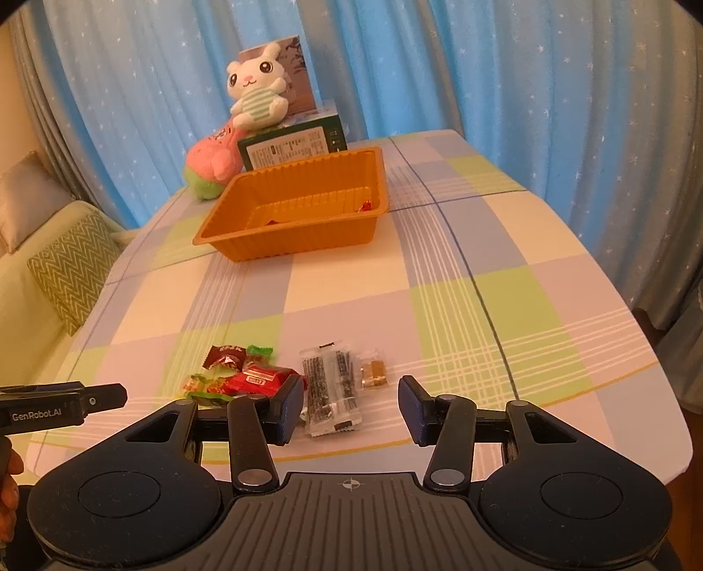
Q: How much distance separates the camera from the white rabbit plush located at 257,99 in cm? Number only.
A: 52.5
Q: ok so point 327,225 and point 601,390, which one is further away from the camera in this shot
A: point 327,225
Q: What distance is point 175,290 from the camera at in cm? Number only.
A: 45.7
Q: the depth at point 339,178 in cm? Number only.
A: 53.6
